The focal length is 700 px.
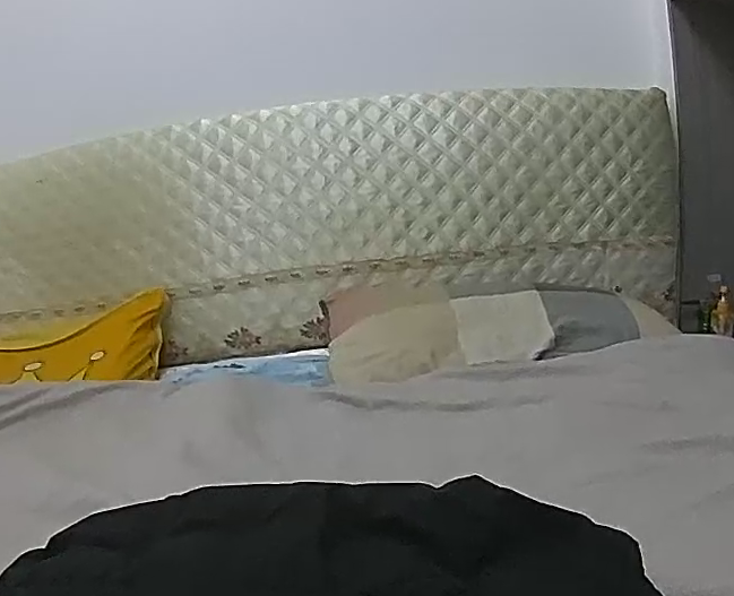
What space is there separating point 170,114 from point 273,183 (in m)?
0.297

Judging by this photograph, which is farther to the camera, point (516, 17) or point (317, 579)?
point (516, 17)

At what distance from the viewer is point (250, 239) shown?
1458 mm

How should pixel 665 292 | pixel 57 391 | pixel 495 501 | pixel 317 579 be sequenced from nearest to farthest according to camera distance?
1. pixel 317 579
2. pixel 495 501
3. pixel 57 391
4. pixel 665 292

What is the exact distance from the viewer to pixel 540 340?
1.174 m

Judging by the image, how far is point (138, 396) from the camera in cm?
111.9

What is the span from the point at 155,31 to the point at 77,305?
64.3 cm

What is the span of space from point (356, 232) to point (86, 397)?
63.5 cm

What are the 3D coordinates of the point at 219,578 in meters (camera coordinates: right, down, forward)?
(-0.087, 0.161, 0.377)

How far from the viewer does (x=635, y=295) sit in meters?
1.482

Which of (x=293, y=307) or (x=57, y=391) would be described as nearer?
(x=57, y=391)

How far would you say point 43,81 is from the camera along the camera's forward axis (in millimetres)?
1462

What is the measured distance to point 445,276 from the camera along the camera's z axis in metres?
1.461

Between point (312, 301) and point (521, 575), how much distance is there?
43.50 inches

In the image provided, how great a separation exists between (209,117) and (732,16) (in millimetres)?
1207

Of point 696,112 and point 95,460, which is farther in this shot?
point 696,112

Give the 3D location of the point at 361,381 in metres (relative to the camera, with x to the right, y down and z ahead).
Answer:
(-0.009, 0.139, 1.157)

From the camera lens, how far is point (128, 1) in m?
1.439

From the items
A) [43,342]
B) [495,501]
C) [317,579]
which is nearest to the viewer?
[317,579]

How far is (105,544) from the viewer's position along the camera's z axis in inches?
18.50

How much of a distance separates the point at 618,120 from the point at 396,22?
0.516 meters

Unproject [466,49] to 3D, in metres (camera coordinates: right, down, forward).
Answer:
(0.215, -0.560, 1.476)

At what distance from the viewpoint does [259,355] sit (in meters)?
1.480
